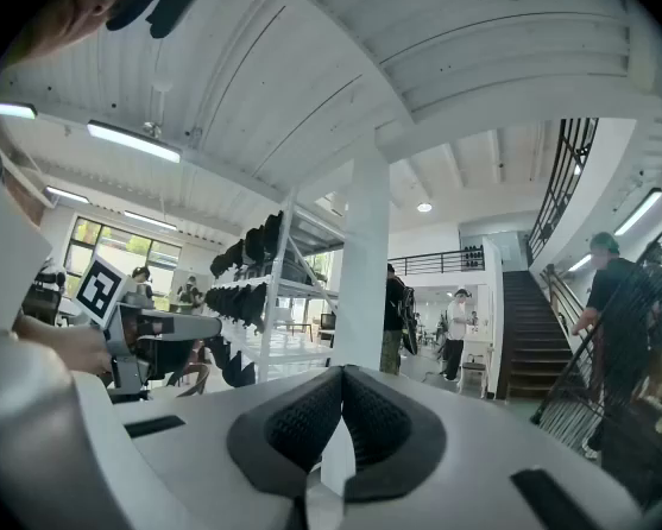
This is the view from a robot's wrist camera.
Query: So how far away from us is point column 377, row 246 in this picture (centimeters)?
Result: 113.1 cm
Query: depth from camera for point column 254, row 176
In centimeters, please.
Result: 211.3 cm
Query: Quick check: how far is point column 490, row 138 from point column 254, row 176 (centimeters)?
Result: 632.1 cm
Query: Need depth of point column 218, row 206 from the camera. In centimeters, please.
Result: 297.0 cm
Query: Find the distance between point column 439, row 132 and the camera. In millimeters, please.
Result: 1034 mm
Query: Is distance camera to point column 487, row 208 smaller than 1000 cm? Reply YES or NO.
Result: YES
